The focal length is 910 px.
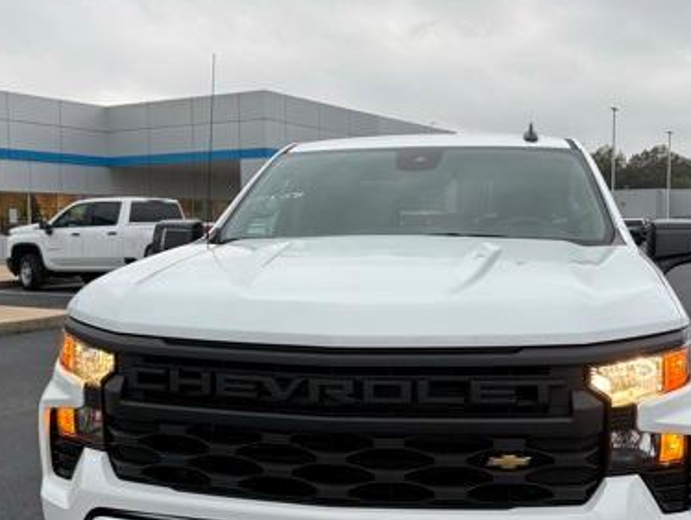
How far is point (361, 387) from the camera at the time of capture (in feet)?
7.50

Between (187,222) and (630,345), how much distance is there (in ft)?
9.14

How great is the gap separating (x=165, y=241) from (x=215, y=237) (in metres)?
0.37

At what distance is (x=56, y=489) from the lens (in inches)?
104

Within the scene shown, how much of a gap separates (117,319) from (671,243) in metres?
2.58

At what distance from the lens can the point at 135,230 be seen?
19.1 metres

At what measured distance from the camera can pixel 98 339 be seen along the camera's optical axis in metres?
2.57

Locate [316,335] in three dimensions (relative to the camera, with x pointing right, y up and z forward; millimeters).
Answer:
(-73, -194, 2310)

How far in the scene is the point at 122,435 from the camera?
251cm

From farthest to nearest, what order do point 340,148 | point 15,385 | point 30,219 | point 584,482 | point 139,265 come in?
1. point 30,219
2. point 15,385
3. point 340,148
4. point 139,265
5. point 584,482

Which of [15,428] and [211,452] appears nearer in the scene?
[211,452]

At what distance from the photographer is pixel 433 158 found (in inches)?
170

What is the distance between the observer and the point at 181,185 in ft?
121

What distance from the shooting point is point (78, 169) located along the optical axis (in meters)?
33.1

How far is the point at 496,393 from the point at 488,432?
0.10 meters

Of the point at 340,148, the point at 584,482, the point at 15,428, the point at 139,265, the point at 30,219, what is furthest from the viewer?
the point at 30,219

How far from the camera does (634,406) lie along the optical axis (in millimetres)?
2278

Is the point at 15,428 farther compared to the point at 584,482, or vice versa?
the point at 15,428

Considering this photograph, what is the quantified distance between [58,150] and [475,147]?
29.9 metres

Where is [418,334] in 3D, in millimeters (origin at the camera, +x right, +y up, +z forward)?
(183, -186, 2271)

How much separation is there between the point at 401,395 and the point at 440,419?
114mm

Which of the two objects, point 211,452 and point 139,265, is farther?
point 139,265

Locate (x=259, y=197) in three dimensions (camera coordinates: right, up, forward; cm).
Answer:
(-41, 30, 433)
